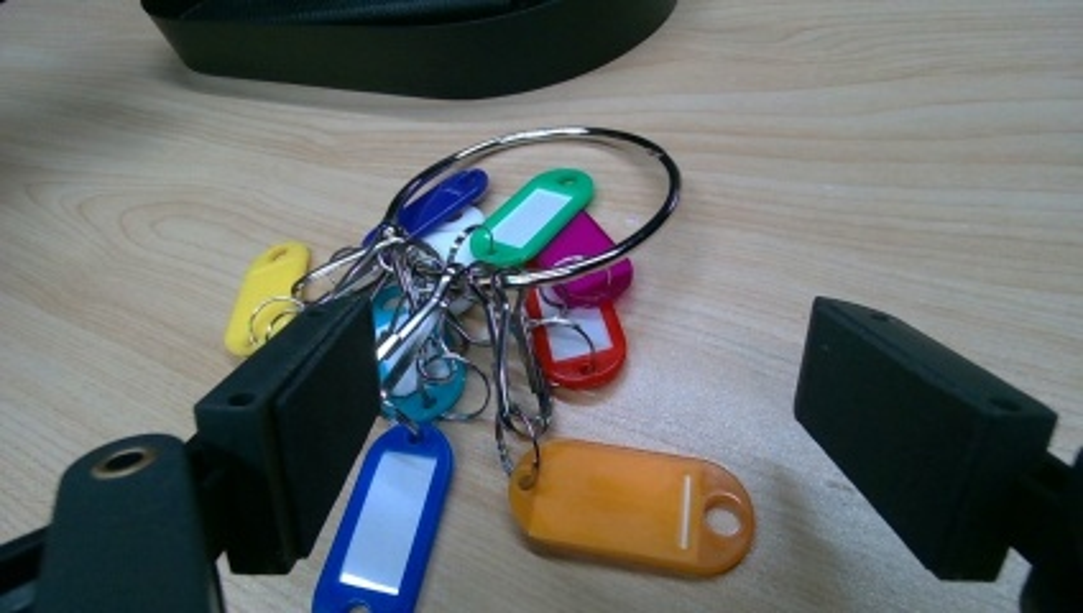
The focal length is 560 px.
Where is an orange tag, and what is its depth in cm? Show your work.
Pixel: (632, 504)
Opposite edges: (508, 487), (755, 528)
Size in pixels = √((755 − 508)² + (528 − 487)²) = 250 px
Actual size ≈ 4.8 cm
Distance = focal length × actual size / size in pixels = 560 × 4.8 / 250 = 10.8 cm
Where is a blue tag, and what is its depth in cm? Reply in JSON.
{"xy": [389, 509], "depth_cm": 11.9}
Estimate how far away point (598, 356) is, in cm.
13.1
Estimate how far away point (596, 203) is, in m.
0.170
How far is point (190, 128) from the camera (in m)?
0.254
